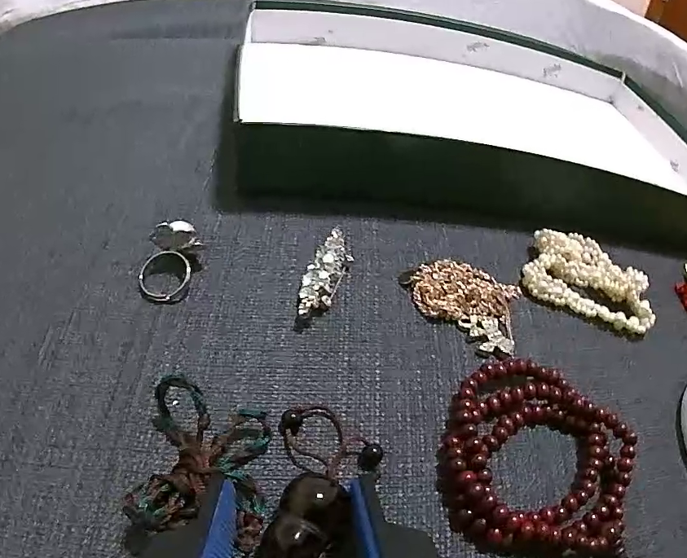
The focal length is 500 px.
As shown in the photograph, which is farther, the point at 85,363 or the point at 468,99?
the point at 468,99

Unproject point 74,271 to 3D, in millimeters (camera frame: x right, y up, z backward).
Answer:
(-97, 6, -165)

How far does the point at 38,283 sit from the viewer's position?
0.159 metres

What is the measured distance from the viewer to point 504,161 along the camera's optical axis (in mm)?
204

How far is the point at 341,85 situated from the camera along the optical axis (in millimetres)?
300

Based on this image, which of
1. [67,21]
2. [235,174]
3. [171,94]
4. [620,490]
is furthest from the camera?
[67,21]

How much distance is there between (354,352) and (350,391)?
0.015 meters

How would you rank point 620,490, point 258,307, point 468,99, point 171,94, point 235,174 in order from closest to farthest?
point 620,490, point 258,307, point 235,174, point 171,94, point 468,99

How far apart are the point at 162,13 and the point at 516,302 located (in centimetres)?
44.3

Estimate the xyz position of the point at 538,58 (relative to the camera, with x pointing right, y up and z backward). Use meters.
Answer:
(0.166, 0.193, -0.377)

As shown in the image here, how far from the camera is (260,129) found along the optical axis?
0.182 metres

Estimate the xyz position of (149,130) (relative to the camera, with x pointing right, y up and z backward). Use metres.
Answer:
(-0.097, 0.080, -0.239)

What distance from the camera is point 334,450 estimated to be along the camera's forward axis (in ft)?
0.436

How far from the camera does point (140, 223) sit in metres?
0.187

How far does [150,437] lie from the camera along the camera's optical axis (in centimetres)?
12.6

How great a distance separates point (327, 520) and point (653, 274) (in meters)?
0.211

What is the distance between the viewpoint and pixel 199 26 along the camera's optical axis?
39.5 cm

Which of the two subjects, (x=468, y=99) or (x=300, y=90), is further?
(x=468, y=99)

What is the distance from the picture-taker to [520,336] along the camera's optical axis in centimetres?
17.6

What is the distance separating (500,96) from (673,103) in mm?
471

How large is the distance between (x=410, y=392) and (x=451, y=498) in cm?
3.6

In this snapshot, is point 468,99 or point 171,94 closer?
point 171,94
